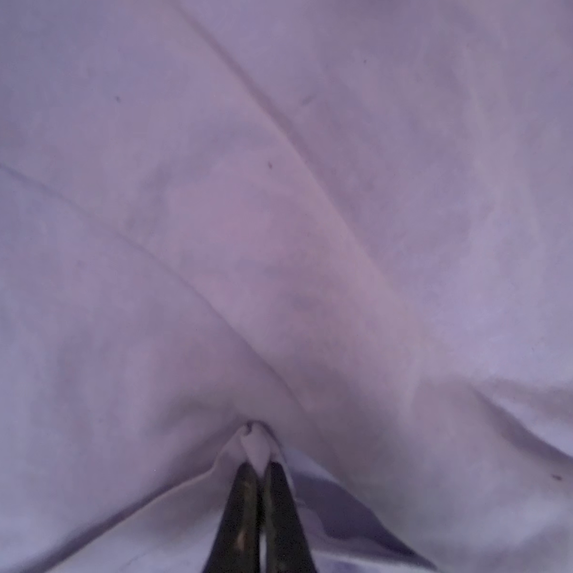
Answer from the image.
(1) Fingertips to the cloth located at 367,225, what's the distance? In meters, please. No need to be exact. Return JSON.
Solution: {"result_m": 0.08}
